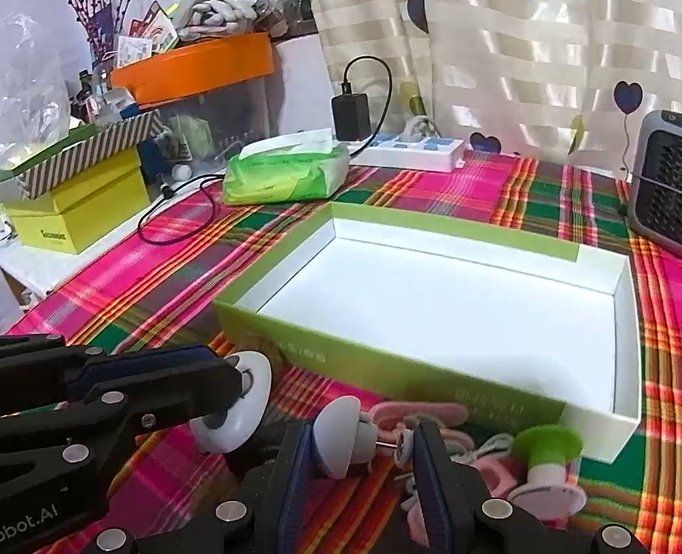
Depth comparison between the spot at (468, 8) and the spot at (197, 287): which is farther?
spot at (468, 8)
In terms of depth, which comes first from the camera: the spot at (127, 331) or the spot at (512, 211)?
spot at (127, 331)
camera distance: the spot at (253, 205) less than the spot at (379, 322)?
No
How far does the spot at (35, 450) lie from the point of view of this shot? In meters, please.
0.070
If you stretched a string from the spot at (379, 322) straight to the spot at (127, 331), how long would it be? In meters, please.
0.200
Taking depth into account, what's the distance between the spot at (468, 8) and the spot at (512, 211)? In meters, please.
0.284
